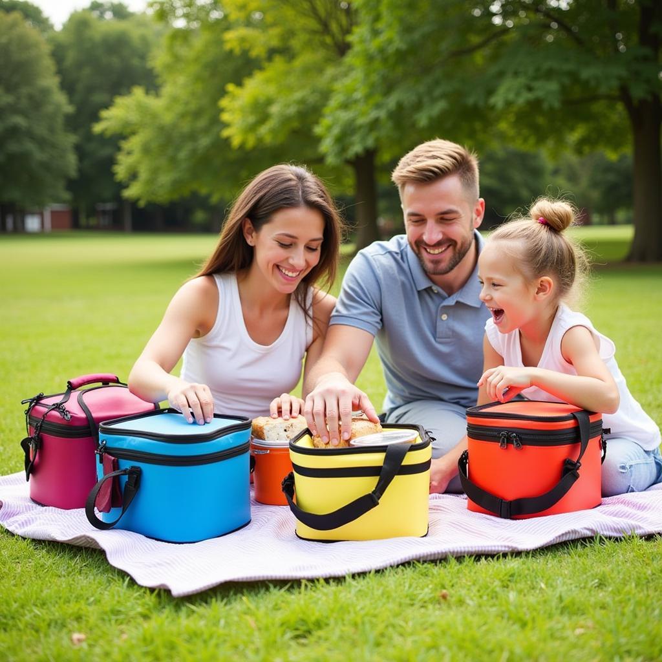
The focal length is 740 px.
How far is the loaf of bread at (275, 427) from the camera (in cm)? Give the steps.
Opposite edges: (251, 428), (306, 426)
True size ≈ 26.5 cm
Apparent size = √((306 − 251)² + (428 − 426)²) = 55 px
Distance from the camera = focal length × true size ÷ apparent size = 740 × 26.5 ÷ 55 = 356.5 cm
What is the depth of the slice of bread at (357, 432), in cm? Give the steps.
Opposite edges: (314, 447), (373, 422)
True size ≈ 27.7 cm
Apparent size = √((373 − 314)² + (447 − 422)²) = 64 px
Distance from the camera = focal length × true size ÷ apparent size = 740 × 27.7 ÷ 64 = 320.3 cm
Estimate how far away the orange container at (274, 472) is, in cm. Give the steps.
Opposite edges: (271, 442), (271, 505)
True size ≈ 30.9 cm
Apparent size = 505 − 442 = 63 px
Distance from the camera = focal length × true size ÷ apparent size = 740 × 30.9 ÷ 63 = 363.0 cm
